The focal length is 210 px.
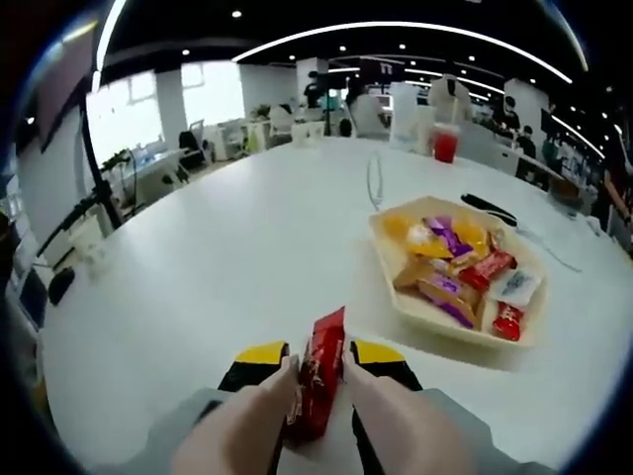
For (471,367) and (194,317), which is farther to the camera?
(194,317)

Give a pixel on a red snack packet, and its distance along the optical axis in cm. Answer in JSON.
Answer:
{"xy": [316, 380], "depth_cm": 9.7}

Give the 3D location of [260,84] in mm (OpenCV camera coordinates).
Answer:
(-1626, -4382, 4293)

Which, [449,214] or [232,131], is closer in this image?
[449,214]

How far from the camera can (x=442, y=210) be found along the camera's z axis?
0.237 meters

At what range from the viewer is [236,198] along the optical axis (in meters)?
0.357

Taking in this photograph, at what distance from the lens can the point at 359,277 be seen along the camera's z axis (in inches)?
7.53

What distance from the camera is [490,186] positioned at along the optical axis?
397 mm

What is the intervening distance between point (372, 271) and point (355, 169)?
0.318m

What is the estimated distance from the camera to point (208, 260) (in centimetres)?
22.0

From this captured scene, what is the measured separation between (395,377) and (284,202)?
0.298 meters

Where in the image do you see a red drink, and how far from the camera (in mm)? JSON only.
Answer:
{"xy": [444, 143], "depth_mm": 505}

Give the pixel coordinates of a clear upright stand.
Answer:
(375, 178)

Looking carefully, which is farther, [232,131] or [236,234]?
[232,131]

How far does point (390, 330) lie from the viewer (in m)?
0.145

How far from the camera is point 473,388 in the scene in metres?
0.092

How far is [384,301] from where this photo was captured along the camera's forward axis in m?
0.167

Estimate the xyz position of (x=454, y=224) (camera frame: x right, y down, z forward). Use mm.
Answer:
(155, -25, 206)

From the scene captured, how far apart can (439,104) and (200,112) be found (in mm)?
4672

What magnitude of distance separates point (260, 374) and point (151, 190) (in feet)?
8.689
